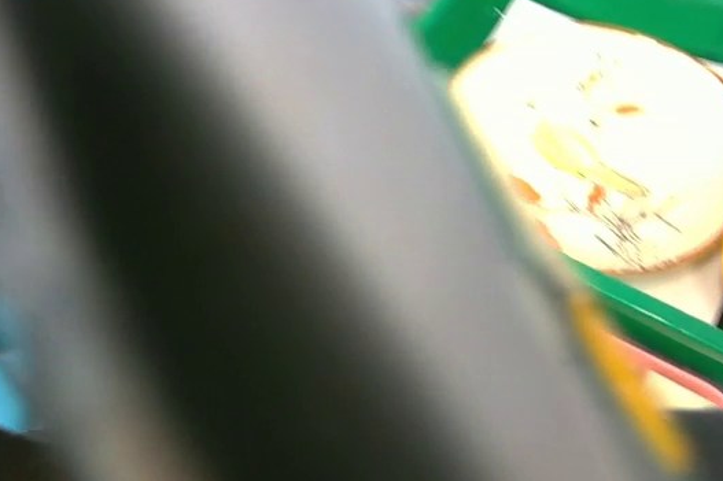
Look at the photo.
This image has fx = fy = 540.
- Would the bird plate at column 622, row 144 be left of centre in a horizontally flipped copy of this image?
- yes
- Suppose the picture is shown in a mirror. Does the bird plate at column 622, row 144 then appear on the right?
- no
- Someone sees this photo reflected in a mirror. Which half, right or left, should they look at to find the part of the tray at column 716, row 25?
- left
